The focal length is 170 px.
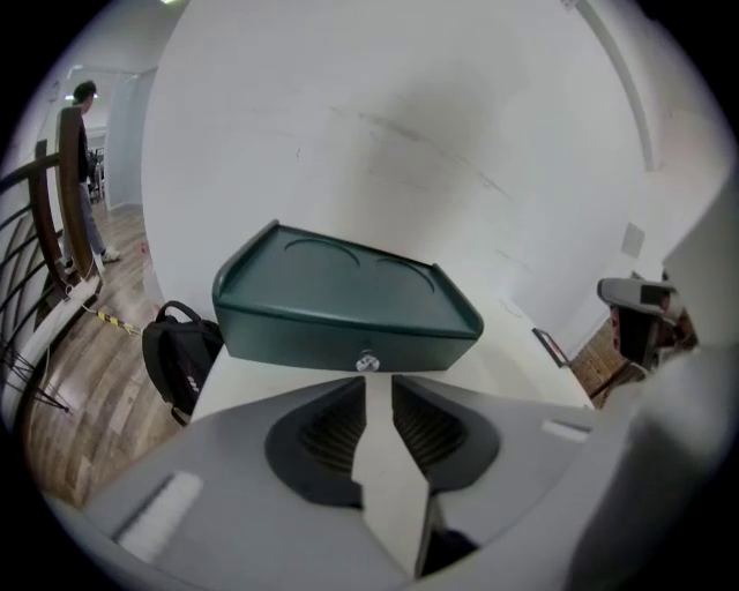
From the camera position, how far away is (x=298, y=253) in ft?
0.55

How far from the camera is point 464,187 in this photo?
1.176 ft

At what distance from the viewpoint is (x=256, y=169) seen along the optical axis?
11.51 inches

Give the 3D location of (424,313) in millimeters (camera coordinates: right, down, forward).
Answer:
(52, 18, 166)

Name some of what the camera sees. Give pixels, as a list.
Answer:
- small silver knob (367, 363)

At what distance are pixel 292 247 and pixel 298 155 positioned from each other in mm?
279

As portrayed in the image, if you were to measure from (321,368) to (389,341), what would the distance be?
0.238ft

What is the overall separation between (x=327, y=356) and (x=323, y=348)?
0.01 meters

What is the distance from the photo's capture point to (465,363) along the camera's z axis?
242 millimetres

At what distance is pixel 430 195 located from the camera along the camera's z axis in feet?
1.21

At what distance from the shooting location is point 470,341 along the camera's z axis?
16.8 cm

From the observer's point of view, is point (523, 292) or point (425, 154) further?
point (523, 292)

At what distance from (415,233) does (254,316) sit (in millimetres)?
412

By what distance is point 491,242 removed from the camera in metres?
0.45

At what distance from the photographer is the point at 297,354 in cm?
13.7

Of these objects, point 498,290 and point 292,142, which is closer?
point 292,142

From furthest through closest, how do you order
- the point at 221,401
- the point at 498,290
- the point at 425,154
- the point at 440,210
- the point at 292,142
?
the point at 498,290
the point at 440,210
the point at 425,154
the point at 292,142
the point at 221,401

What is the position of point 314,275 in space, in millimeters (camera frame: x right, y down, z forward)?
(-50, -18, 151)
